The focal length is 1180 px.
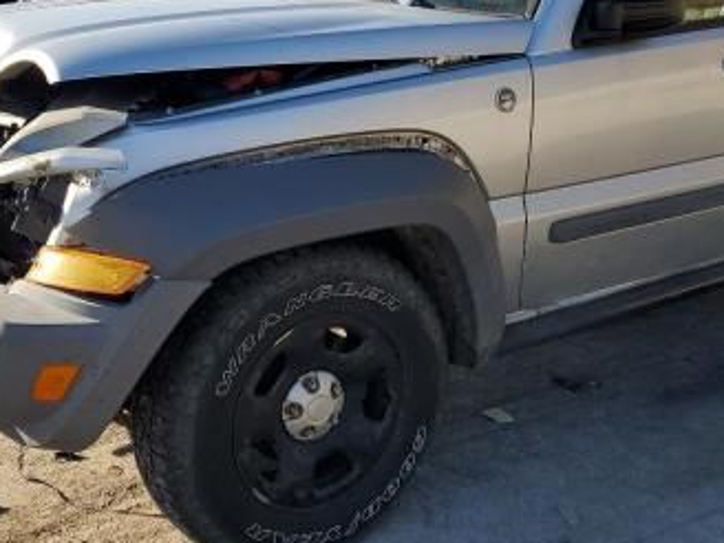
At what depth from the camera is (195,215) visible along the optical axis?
283cm

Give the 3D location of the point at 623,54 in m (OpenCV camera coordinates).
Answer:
(0.82, -0.68, 3.67)

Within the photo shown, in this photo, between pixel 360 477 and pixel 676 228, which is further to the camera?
pixel 676 228

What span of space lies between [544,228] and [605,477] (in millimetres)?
858

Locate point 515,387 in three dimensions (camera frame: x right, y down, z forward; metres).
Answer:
(0.60, 0.45, 4.60)

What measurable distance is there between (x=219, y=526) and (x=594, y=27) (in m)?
1.84

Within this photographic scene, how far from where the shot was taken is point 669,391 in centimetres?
453

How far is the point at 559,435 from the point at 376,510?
974 millimetres

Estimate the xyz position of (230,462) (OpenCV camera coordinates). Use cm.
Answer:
(-34, 49, 308)

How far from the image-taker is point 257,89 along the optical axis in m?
3.10

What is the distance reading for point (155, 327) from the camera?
2.84 meters

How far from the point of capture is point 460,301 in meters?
3.44

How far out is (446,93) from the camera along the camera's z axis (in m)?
3.30

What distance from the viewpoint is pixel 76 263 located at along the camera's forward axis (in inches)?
111

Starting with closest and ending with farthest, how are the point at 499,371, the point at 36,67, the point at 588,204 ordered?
1. the point at 36,67
2. the point at 588,204
3. the point at 499,371

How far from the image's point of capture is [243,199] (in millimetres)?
2898

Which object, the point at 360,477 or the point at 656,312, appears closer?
the point at 360,477

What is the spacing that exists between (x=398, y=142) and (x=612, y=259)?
3.38 ft

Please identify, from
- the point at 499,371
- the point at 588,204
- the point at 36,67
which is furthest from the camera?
the point at 499,371

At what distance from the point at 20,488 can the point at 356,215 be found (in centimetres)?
153

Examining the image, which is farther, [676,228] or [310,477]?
[676,228]

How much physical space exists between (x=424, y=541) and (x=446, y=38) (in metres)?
1.45

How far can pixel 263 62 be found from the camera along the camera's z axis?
3.06 metres
